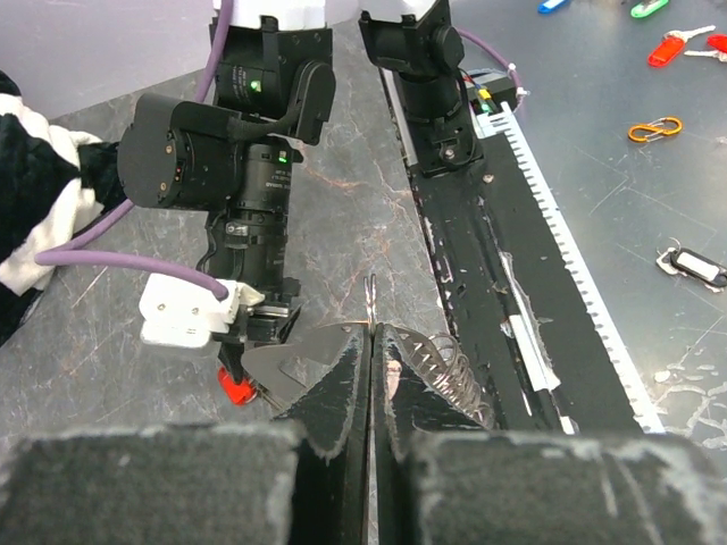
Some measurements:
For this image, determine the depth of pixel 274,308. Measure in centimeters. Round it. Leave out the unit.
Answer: 34
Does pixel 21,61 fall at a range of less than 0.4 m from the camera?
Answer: no
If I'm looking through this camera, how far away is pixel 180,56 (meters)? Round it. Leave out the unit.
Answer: 0.80
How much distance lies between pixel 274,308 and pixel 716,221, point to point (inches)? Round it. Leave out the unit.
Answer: 15
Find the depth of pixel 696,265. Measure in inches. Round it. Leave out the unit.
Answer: 16
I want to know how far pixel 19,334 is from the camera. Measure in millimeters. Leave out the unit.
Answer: 571
